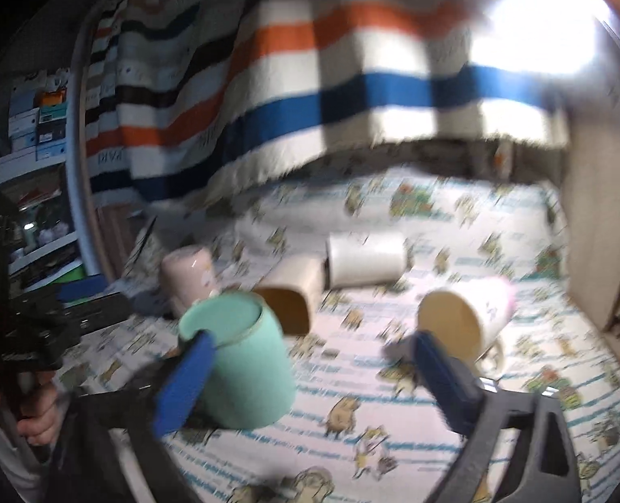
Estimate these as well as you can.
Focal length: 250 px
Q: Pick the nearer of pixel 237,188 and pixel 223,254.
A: pixel 237,188
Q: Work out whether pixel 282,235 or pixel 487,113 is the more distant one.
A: pixel 282,235
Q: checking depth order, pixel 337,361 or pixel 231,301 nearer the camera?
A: pixel 231,301
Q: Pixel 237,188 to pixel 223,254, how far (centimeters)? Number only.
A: 19.5
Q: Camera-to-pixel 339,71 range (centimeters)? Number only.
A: 31.2
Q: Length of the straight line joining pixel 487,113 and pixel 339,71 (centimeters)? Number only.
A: 23.2
